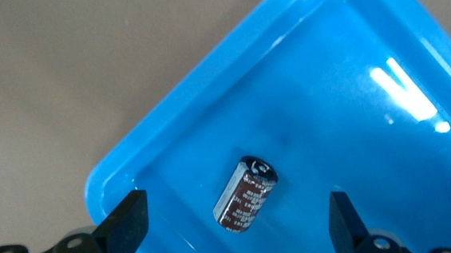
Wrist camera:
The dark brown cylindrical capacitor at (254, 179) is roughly 2.7 cm across.
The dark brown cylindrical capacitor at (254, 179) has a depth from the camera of 20.5 cm.
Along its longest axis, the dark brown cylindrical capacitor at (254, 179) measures 5.3 cm.
